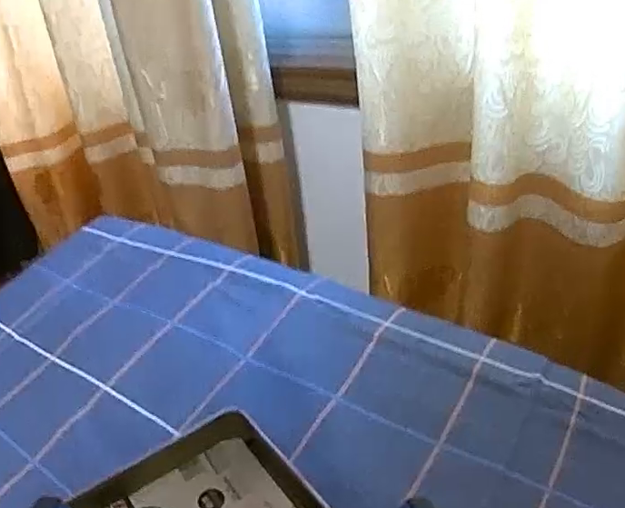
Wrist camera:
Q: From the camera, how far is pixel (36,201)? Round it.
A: 45 inches
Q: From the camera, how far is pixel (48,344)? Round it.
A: 20 inches
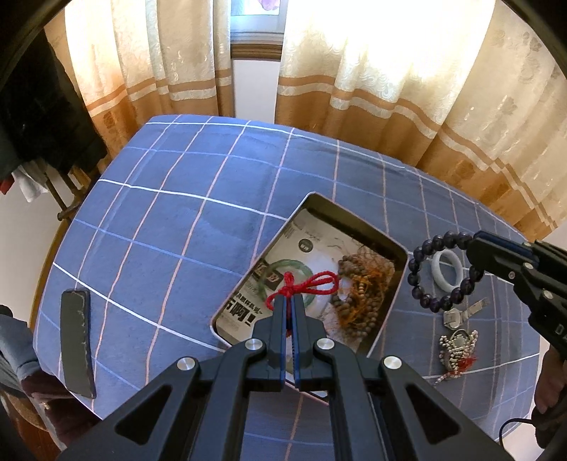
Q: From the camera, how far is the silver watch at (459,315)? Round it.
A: 10 inches
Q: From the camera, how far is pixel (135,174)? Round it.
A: 12 inches
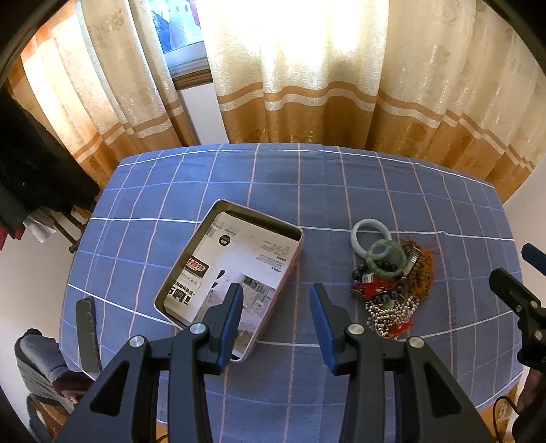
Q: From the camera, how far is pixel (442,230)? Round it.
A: 12 inches
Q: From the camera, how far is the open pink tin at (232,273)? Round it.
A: 12 inches
